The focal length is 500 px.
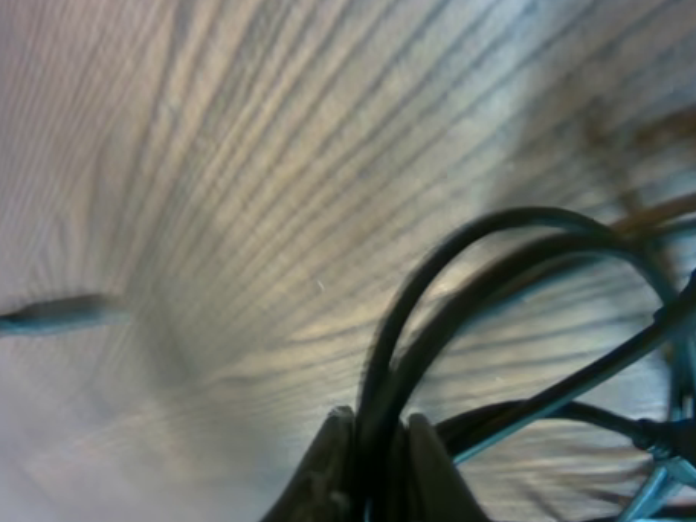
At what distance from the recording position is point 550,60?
0.112 meters

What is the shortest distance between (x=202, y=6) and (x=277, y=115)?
41mm

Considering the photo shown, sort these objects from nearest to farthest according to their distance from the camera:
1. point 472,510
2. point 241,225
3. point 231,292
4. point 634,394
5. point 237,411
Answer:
point 472,510
point 634,394
point 241,225
point 231,292
point 237,411

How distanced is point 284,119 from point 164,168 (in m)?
0.076

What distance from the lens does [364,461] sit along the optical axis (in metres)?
0.078

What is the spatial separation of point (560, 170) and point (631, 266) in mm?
32

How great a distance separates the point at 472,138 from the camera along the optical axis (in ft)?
0.435

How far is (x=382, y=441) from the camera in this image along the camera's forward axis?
0.083 meters

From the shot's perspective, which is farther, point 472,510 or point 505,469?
point 505,469

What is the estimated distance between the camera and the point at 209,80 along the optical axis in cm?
17.6

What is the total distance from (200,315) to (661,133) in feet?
0.722

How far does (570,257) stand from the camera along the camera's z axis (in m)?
0.133

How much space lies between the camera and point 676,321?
114 mm

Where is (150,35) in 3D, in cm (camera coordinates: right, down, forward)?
(-7.0, -8.0, 18.1)

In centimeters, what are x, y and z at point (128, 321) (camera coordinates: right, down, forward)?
(-13.1, 3.6, 31.2)

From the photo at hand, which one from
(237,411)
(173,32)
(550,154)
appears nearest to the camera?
(550,154)

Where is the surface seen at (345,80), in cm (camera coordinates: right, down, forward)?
(0.0, -5.3, 14.6)

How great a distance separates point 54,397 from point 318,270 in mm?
411

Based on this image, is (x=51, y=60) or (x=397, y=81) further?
(x=51, y=60)

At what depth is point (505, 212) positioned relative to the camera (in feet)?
0.452

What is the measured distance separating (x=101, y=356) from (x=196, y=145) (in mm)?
233

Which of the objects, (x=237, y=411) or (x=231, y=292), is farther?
(x=237, y=411)

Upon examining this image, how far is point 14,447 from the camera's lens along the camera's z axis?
715mm
